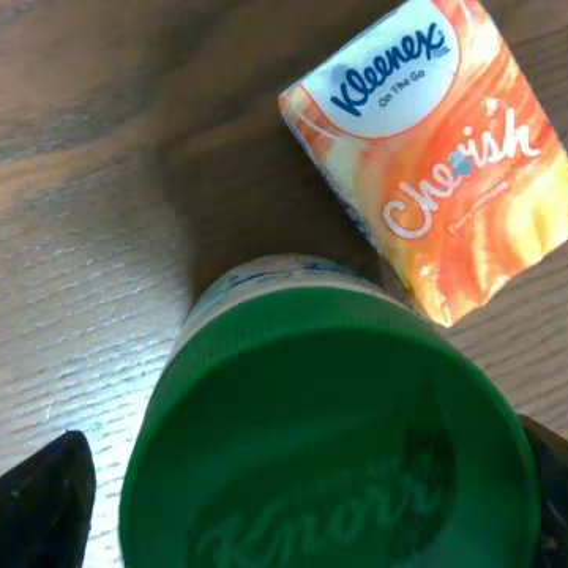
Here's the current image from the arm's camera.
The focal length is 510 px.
In the camera frame (x right, y down, z forward), what are the coordinates of the jar if the origin is placed at the point where the gripper's fingertips meet? Use mm.

(6, -13, -21)

What are the coordinates, in mm, of the orange tissue pack in a camera-centered frame with axes x right, y down, z forward?

(38, -32, 125)

